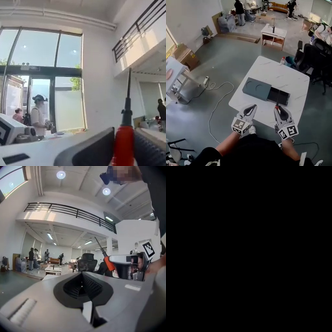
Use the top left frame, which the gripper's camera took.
Input: Give the 3D distance separating the spot at pixel (132,24) and the spot at pixel (153,79).
A: 3.00 metres
B: 5.89 metres
C: 22.77 metres
D: 11.58 metres
Output: A
Input: Which has the lower depth value, the spot at pixel (97,122) or the spot at pixel (112,7)?
A: the spot at pixel (97,122)
B: the spot at pixel (112,7)
Output: A
Input: Could you estimate how far the spot at pixel (59,102) is from the camera?
A: 3.45 metres
B: 0.83 metres
C: 0.41 metres
D: 1.70 metres
Output: A
Input: Checking: how far is the spot at pixel (101,84) from my camera right now?
A: 1.78 metres
B: 3.63 metres
Output: B
Input: As seen in the photo, which lies farther from the camera: the spot at pixel (153,79) or the spot at pixel (132,24)?
A: the spot at pixel (132,24)
B: the spot at pixel (153,79)
Output: B
